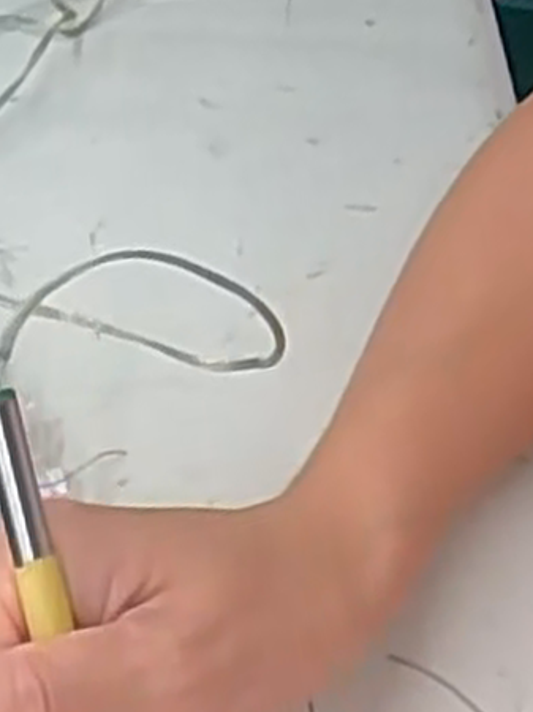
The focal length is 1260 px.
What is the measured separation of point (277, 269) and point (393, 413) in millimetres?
130

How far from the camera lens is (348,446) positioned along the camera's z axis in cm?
33.5

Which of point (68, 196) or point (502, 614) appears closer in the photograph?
point (502, 614)

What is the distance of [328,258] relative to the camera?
1.529 feet

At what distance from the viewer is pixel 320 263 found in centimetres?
46.4

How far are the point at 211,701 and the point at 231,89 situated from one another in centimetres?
31.9

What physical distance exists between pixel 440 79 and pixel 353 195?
90 mm

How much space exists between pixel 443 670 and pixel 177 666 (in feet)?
0.37

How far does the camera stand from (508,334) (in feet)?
1.22

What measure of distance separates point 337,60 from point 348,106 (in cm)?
3.5

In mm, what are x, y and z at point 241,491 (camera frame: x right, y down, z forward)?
(-8, 42, 396)

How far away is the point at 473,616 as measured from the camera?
365 millimetres

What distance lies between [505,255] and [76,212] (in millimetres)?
169

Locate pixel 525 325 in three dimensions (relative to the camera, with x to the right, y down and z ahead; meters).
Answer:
(0.076, -0.009, 0.375)

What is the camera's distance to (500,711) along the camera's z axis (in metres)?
0.35

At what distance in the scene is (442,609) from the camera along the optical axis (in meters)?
0.36

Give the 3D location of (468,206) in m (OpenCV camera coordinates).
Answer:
(0.066, -0.049, 0.411)

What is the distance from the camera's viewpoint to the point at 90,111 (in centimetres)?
51.0

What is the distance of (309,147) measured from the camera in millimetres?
511
